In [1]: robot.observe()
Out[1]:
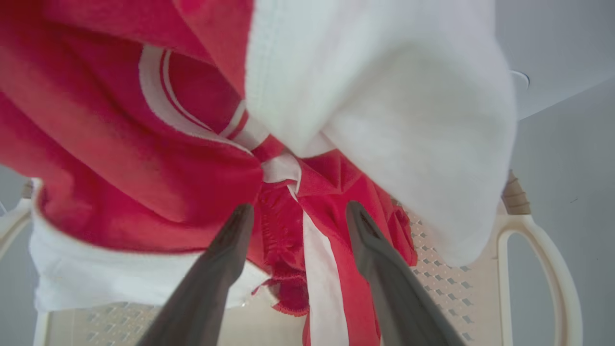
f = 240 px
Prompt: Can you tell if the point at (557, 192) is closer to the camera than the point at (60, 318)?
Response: no

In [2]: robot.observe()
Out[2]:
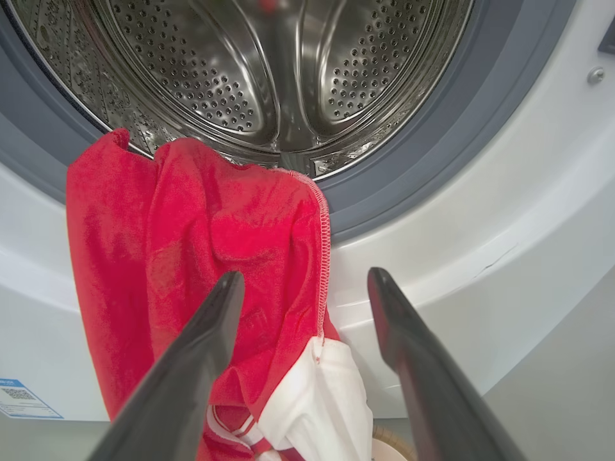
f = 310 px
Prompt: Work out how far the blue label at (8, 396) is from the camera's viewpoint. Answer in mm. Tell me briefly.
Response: It's 324 mm away.

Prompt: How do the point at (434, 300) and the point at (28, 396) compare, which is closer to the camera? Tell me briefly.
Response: The point at (434, 300) is in front.

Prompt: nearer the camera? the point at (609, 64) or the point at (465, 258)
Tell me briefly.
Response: The closer one is the point at (609, 64).

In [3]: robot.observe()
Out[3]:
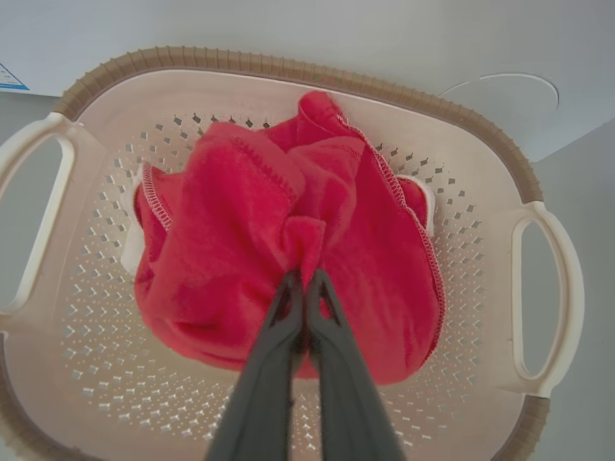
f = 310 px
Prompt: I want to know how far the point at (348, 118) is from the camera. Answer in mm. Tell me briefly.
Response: About 229 mm from the camera.

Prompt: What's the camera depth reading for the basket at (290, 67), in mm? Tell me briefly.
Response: Estimated at 213 mm.

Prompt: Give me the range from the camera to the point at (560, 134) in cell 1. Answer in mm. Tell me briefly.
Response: 344 mm.

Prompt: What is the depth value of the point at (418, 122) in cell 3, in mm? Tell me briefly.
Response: 232 mm, roughly.

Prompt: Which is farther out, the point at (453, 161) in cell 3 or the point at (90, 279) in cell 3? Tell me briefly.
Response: The point at (453, 161) in cell 3, I'd say.

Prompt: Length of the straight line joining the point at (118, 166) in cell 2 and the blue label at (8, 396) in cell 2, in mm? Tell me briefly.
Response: I get 336 mm.

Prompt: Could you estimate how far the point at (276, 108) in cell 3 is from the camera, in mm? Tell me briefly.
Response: Its depth is about 222 mm.

